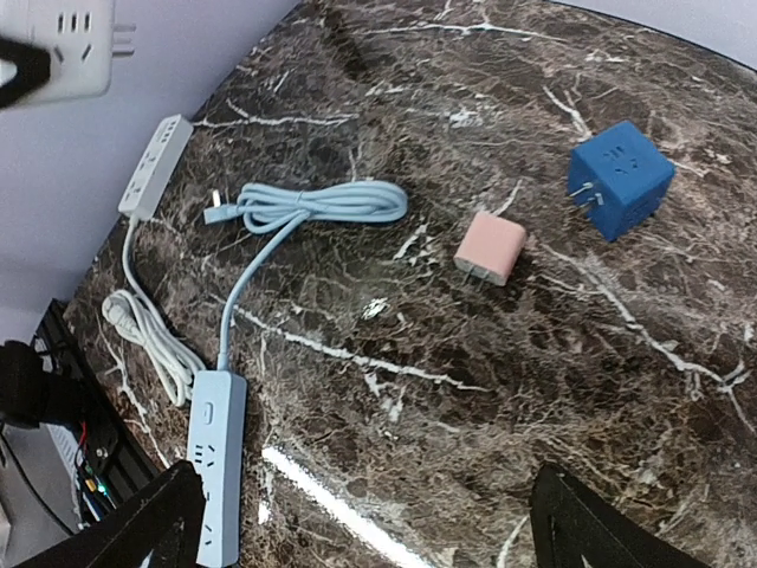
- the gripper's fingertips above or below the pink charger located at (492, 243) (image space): Below.
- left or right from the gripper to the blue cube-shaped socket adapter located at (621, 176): Right.
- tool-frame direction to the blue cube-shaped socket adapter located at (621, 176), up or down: Up.
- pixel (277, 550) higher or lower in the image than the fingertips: Lower.
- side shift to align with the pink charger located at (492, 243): Right: 90 millimetres.
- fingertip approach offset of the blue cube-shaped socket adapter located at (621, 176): 182 millimetres.
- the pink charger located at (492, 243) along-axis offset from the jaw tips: 209 millimetres.
